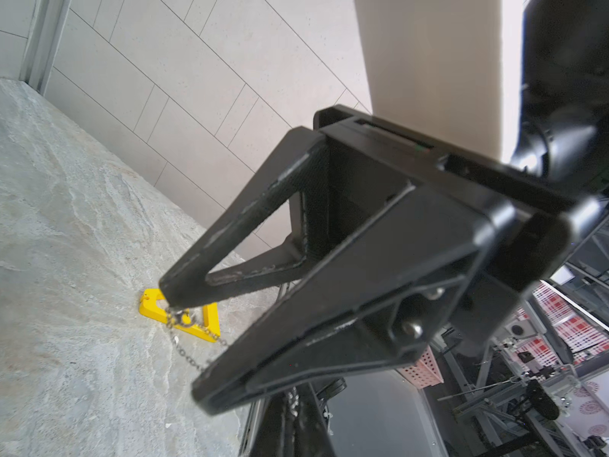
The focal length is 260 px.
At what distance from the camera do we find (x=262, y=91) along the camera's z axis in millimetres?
548

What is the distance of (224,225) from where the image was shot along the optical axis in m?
0.091

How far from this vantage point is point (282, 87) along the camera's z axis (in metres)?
0.543

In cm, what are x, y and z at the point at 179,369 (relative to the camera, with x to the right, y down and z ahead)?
(-17.4, 18.3, 34.0)

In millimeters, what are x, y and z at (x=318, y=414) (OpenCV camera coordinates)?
(4, 50, 72)

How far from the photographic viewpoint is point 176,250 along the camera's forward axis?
49.1 cm

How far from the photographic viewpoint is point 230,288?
99 millimetres

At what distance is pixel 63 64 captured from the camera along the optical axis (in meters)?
0.542

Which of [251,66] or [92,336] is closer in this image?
[92,336]

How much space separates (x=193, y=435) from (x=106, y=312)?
0.187 metres

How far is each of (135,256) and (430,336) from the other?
46.4 cm

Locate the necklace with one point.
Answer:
[187,356]

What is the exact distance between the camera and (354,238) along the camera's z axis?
75 mm

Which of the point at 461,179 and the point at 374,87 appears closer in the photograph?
the point at 461,179

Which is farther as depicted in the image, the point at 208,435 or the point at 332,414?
the point at 332,414

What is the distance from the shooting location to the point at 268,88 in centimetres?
54.6

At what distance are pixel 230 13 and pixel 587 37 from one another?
574mm

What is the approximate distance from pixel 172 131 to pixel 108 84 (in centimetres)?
15.8
